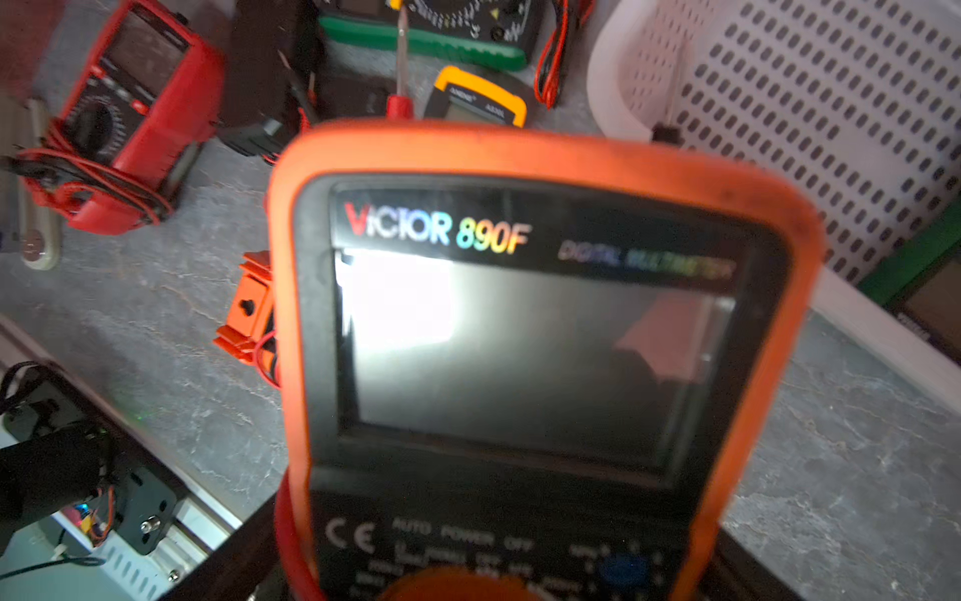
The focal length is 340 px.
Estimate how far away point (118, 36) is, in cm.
26.2
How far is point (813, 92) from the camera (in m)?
0.23
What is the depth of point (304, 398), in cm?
6.0
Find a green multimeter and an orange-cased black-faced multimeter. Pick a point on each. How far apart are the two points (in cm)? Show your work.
Green multimeter: pixel (482, 32), depth ≈ 24.4 cm
Orange-cased black-faced multimeter: pixel (542, 299), depth ≈ 5.2 cm
Offset across the image ≈ 17.8 cm
Depth offset = 24.4 − 5.2 = 19.2 cm
Straight-line distance = √(offset across the image² + depth offset²) = √(17.8² + 19.2²) = 26.2 cm
